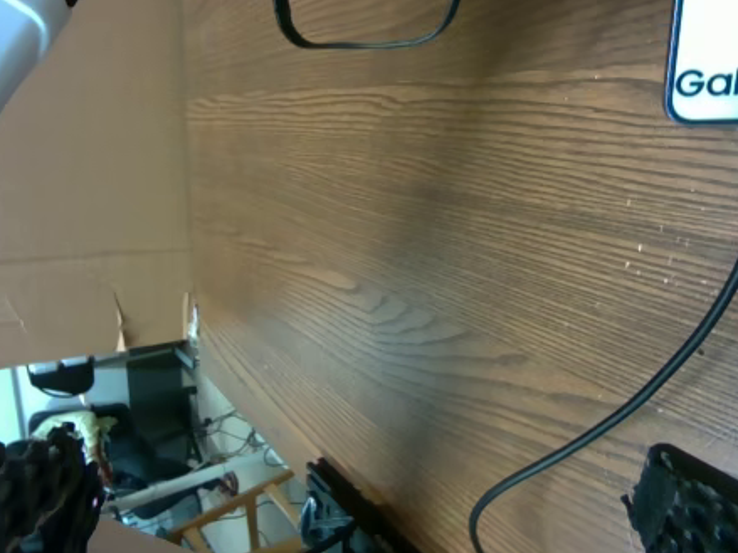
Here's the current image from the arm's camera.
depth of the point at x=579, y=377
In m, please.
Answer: I'd say 0.301 m.
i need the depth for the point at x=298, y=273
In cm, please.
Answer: Its depth is about 56.6 cm.
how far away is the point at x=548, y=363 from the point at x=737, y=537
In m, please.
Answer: Approximately 0.251 m.
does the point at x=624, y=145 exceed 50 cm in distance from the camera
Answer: no
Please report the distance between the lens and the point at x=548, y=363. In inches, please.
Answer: Around 12.4 in.
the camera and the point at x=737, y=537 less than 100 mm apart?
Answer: yes
